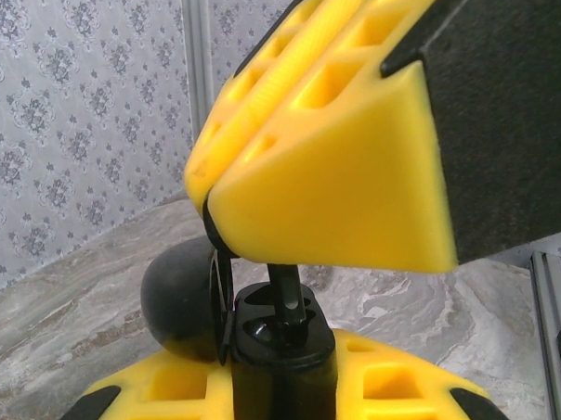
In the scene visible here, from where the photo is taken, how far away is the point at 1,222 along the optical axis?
539 millimetres

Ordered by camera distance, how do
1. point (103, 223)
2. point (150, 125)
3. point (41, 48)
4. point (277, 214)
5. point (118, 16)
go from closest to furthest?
point (277, 214), point (41, 48), point (118, 16), point (103, 223), point (150, 125)

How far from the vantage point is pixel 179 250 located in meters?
0.074

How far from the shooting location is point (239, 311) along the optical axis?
2.99 inches

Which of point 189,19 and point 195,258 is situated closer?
point 195,258

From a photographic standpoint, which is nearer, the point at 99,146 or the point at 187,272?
the point at 187,272

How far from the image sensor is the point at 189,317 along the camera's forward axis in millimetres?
61

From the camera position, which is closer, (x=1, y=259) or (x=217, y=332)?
(x=217, y=332)

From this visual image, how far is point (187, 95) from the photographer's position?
2.735ft

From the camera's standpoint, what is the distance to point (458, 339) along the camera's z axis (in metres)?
0.472

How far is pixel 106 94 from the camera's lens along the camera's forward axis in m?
0.649

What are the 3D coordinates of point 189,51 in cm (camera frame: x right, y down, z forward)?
(-19.9, -34.9, 79.9)

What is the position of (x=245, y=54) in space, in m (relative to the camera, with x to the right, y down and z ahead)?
(-0.074, -0.331, 0.774)

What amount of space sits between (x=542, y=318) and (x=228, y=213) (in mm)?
606

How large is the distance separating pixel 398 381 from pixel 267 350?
0.026 metres

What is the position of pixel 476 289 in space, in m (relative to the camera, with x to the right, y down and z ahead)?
(0.303, 0.124, 0.561)

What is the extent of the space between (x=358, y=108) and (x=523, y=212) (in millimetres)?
36

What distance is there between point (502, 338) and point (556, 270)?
23.2 cm

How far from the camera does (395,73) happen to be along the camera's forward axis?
0.045 m

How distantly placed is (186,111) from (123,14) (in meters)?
0.242

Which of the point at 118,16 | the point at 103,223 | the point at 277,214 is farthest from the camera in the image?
the point at 103,223

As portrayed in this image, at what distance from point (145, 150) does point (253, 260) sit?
0.758 metres

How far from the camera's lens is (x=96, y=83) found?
62.8 centimetres
